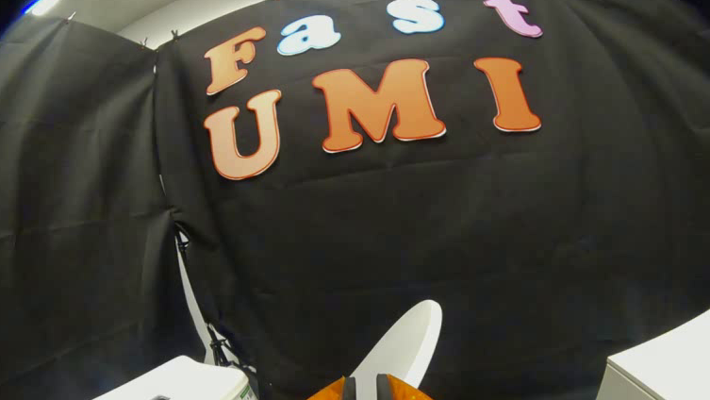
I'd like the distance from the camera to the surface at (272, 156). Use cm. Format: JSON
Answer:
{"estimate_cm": 103.8}
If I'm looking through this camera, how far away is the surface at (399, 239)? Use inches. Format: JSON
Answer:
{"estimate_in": 37.1}
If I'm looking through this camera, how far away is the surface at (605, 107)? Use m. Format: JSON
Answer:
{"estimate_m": 0.760}
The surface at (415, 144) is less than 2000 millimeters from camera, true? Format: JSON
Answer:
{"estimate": true}
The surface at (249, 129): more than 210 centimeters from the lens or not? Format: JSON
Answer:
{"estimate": false}
